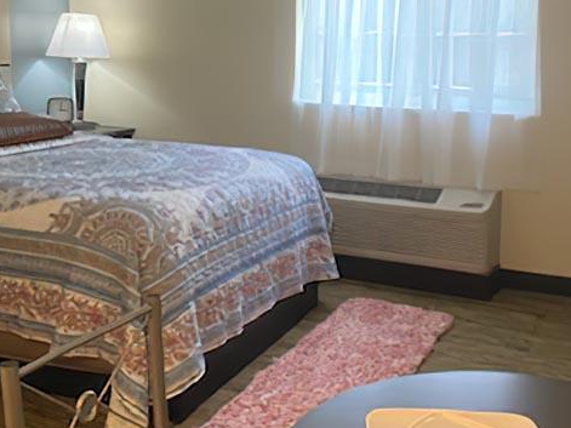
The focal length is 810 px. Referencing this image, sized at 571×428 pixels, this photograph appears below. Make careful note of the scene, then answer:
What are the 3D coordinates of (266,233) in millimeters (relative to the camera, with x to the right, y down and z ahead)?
(-82, 76, 3476)

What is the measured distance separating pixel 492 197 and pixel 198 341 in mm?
2063

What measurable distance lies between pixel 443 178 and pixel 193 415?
213 cm

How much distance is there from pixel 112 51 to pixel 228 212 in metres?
2.61

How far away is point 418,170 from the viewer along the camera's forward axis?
4601 millimetres

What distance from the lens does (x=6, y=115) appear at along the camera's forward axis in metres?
4.01

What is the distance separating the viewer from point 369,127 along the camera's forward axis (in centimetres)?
468

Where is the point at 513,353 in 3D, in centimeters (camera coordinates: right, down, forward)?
(100, 60, 363)

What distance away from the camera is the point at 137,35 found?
529 cm

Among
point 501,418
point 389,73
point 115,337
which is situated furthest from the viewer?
point 389,73

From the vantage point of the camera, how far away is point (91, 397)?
1.68 meters

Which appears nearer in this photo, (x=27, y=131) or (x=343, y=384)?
(x=343, y=384)

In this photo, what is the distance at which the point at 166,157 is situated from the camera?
12.4 ft

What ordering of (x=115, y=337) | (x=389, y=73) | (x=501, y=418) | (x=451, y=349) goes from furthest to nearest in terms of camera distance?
(x=389, y=73) > (x=451, y=349) > (x=115, y=337) > (x=501, y=418)

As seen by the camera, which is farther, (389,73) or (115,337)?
(389,73)

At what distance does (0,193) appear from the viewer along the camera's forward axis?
3076 millimetres

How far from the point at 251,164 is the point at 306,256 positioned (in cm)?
52

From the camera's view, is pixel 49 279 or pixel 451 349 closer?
pixel 49 279

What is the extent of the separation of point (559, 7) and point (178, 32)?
2.36 m

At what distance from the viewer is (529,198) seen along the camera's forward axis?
14.4 feet

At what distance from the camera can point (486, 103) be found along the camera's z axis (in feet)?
14.1

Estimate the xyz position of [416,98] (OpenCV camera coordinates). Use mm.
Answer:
(741, -655, 4521)

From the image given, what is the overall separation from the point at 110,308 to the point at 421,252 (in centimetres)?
203
